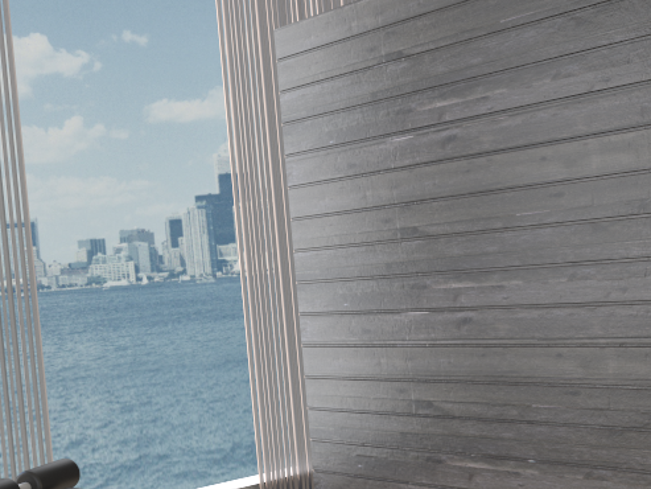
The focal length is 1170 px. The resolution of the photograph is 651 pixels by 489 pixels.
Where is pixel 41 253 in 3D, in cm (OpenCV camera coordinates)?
(-782, 26, 3312)

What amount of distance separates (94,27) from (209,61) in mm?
3260

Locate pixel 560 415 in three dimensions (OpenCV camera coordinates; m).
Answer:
(0.74, 0.54, 3.64)

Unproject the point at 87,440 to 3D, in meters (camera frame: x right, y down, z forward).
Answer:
(-6.63, 5.50, 33.15)

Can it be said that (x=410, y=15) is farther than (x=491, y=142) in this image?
Yes

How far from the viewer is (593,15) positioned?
11.3 ft

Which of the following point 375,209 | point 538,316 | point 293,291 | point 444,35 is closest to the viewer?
point 538,316

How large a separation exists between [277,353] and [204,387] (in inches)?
1135

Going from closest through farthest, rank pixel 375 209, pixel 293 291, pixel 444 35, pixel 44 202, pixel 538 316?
1. pixel 538 316
2. pixel 444 35
3. pixel 375 209
4. pixel 293 291
5. pixel 44 202

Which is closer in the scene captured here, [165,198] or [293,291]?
[293,291]

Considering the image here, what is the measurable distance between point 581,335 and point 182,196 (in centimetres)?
3058

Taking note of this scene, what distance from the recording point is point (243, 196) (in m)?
5.13

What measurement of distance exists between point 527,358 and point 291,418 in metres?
1.72

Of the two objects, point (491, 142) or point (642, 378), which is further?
point (491, 142)

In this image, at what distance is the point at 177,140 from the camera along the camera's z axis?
33.7 meters

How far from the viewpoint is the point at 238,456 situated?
33707mm

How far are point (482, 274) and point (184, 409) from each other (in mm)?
30351

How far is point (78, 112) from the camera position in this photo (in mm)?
33366

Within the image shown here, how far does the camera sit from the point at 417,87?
13.4ft

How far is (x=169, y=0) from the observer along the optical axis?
33.8 m

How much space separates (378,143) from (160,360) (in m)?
29.9

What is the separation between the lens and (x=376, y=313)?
4316 mm

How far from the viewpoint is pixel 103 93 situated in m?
33.5
